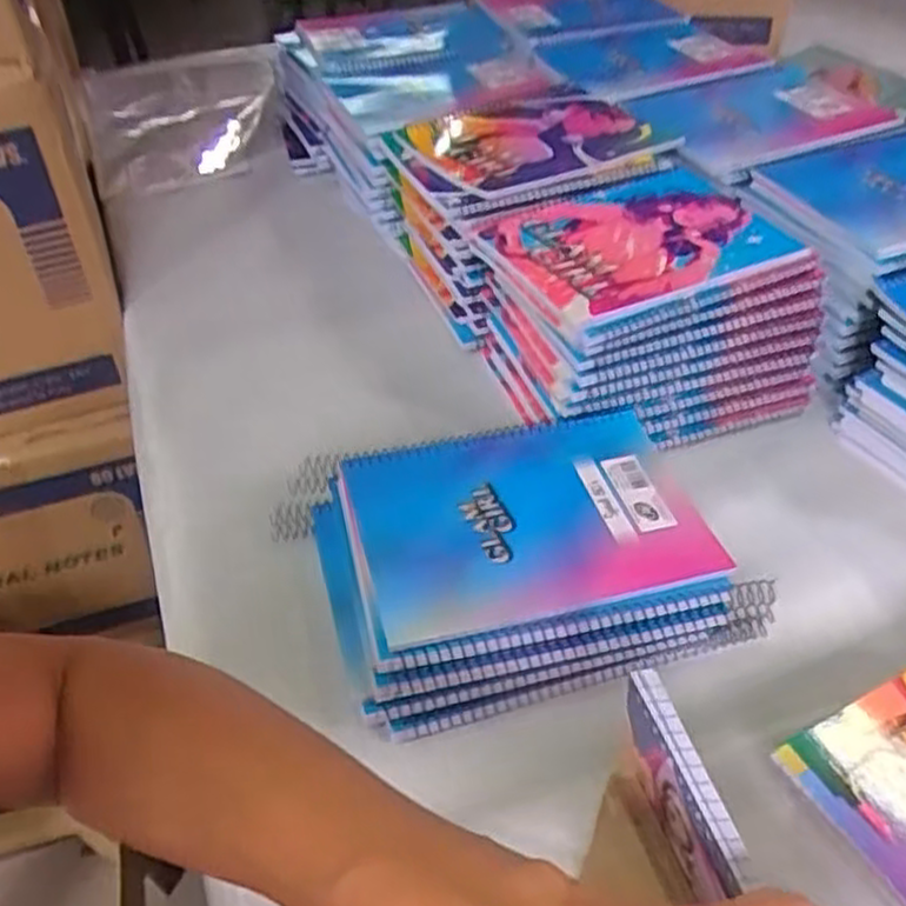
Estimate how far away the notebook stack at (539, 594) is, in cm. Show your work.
Opposite edges: (360, 701), (773, 581)
Physical span ≈ 25.5 cm
Span in pixels = √((773 - 360)² + (701 - 581)²) = 430 px
Focal length ≈ 890 px
Distance = focal length · physical span / span in pixels = 890 · 25.5 / 430 = 52.8 cm
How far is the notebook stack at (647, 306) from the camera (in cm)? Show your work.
Opposite edges: (490, 308), (822, 308)
Physical span ≈ 25.0 cm
Span in pixels = 822 - 490 = 332 px
Distance = focal length · physical span / span in pixels = 890 · 25.0 / 332 = 67.0 cm
